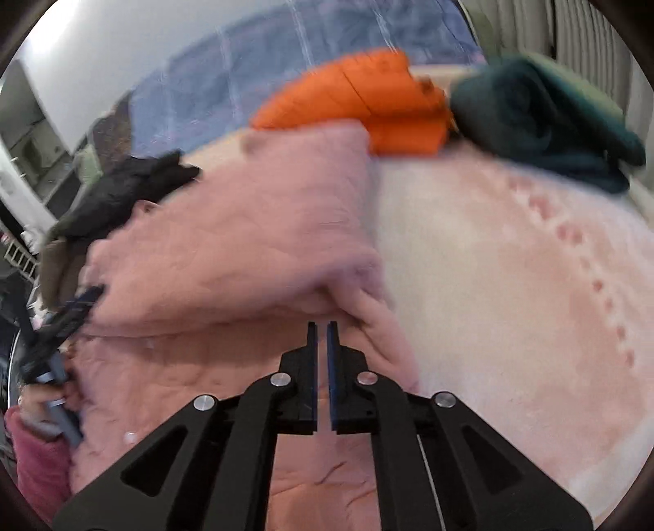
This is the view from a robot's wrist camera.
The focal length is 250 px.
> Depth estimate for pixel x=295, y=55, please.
Estimated at 66.8 cm.
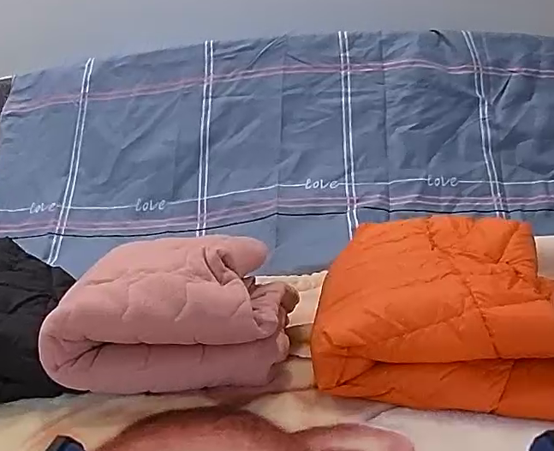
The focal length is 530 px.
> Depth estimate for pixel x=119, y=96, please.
Estimated at 120.1 cm.
